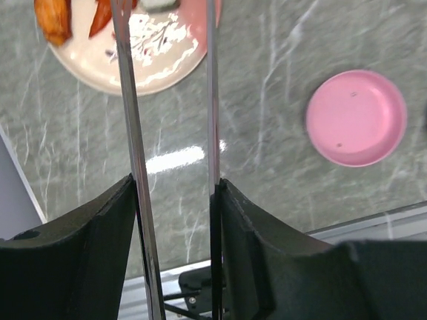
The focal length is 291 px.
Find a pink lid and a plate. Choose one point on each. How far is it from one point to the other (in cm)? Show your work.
Pink lid: at (356, 117), depth ≈ 35.4 cm
Plate: at (168, 66), depth ≈ 34.6 cm
Offset in the image plane ≈ 23.8 cm
Depth offset = 35.4 − 34.6 = 0.8 cm
Distance = √(offset in the image plane² + depth offset²) = √(23.8² + 0.8²) = 23.8 cm
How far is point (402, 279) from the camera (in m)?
0.031
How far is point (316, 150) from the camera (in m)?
0.375
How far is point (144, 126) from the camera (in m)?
0.374
